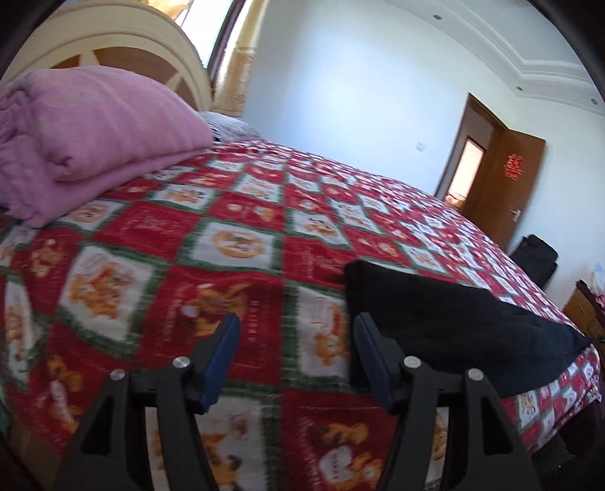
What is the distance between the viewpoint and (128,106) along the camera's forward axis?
205 mm

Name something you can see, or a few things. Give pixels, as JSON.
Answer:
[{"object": "folded pink blanket", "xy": [87, 140]}, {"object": "cream headboard", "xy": [124, 41]}, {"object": "black pants", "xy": [453, 325]}]

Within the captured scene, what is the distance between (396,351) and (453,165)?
16.711 feet

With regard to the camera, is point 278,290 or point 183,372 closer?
point 183,372

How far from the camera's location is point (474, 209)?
8.192ft

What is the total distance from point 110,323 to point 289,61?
8.358 ft

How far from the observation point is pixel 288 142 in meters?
2.16

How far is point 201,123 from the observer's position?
18.59 inches

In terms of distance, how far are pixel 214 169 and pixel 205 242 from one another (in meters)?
0.33

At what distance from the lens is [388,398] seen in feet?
0.20

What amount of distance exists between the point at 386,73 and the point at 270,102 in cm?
128.5

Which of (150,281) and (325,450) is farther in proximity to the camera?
(150,281)

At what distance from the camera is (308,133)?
82.98 inches

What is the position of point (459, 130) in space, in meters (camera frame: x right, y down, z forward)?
(2.017, -1.567, 1.990)

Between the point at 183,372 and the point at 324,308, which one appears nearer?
the point at 183,372

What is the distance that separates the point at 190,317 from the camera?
0.14 metres

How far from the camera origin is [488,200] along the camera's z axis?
2.22 metres

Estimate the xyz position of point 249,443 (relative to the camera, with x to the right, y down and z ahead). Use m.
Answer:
(-0.025, 0.104, 0.096)
